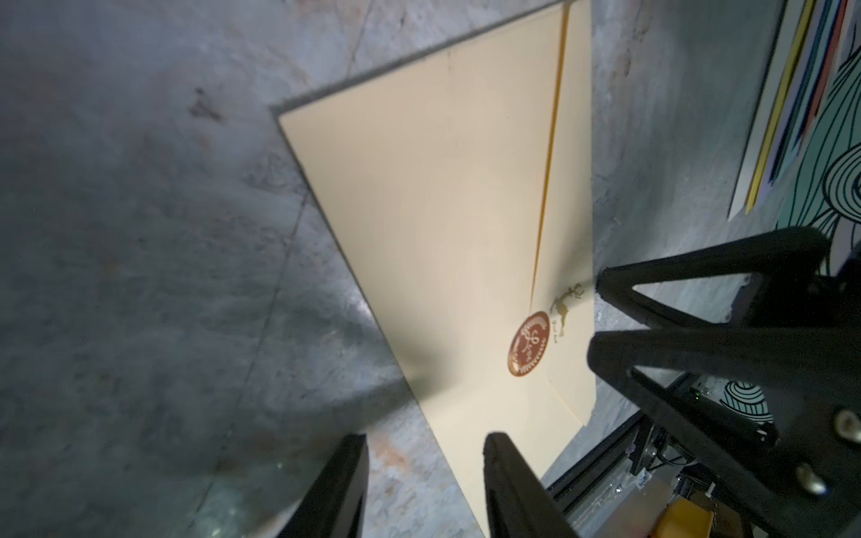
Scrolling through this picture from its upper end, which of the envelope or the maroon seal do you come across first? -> The envelope
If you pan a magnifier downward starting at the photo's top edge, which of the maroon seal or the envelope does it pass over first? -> The envelope
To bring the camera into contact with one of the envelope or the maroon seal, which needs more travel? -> The maroon seal
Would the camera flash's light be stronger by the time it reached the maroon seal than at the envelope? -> No
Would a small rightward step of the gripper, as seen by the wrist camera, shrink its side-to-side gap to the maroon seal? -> Yes
